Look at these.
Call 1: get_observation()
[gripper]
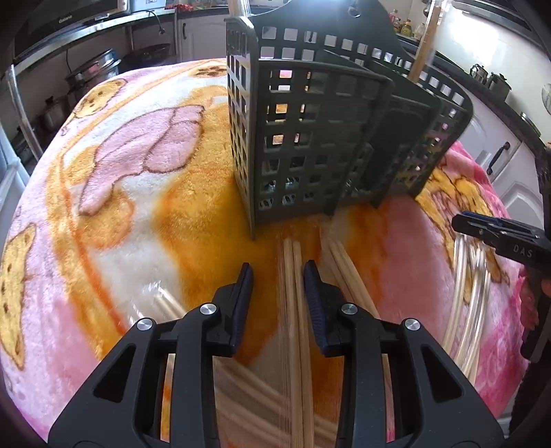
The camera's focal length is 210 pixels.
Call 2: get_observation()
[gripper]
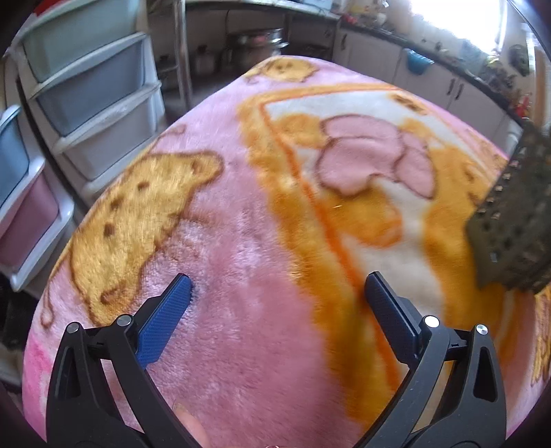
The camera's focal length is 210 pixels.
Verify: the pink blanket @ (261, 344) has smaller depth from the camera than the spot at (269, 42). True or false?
true
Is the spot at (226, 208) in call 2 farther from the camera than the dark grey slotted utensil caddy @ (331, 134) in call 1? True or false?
true
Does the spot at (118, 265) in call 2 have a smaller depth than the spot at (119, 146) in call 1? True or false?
true
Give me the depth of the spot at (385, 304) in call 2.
83 mm
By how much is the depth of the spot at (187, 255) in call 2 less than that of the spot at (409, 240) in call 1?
35 mm
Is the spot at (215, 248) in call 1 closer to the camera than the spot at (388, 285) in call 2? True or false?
false
